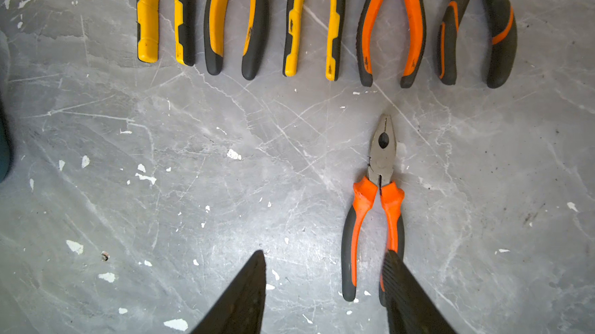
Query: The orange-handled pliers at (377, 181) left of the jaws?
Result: no
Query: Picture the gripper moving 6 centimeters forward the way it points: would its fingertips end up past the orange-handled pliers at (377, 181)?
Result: no
